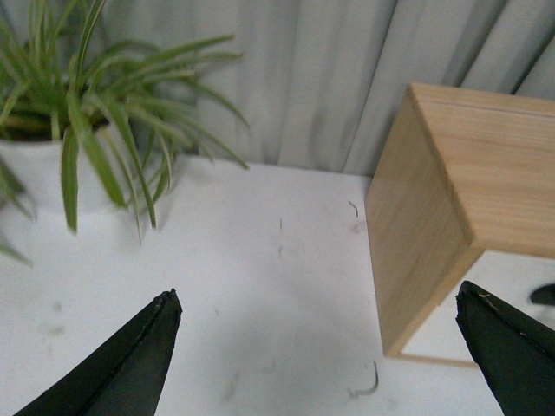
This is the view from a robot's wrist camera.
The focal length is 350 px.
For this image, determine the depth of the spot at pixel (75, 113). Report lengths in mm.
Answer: I'd estimate 371 millimeters.
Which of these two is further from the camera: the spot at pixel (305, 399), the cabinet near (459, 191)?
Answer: Probably the spot at pixel (305, 399).
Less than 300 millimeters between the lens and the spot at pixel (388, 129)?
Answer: Nope.
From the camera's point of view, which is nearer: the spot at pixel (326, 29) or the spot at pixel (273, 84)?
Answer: Pretty sure it's the spot at pixel (326, 29).
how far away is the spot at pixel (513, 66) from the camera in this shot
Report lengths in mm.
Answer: Around 451 millimeters.
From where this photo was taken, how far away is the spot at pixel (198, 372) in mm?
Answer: Approximately 356 millimeters.
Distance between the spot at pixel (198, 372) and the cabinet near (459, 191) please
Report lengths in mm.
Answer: It comes to 302 millimeters.
